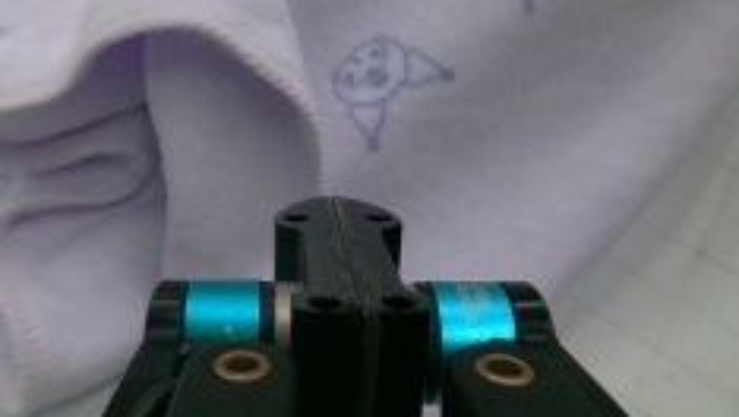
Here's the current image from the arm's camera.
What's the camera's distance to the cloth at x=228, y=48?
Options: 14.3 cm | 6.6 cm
14.3 cm
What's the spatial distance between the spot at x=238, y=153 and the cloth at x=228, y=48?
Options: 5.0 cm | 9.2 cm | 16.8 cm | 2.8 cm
2.8 cm
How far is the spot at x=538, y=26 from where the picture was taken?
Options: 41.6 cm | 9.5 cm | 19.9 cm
19.9 cm
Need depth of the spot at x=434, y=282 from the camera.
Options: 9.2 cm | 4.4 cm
9.2 cm
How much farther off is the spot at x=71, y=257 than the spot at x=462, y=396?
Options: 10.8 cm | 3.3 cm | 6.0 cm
10.8 cm
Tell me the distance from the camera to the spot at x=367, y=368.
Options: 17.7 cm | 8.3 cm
8.3 cm
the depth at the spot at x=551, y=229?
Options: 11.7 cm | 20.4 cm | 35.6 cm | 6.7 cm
20.4 cm
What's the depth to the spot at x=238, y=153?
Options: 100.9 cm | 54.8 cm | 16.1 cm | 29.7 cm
16.1 cm
